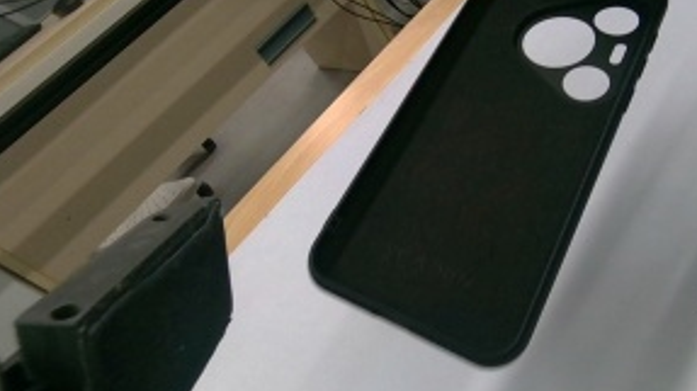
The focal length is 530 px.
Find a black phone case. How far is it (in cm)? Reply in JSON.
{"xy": [443, 239], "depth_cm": 17.9}
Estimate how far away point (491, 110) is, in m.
0.204
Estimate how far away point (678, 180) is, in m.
0.280
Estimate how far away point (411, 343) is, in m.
0.295
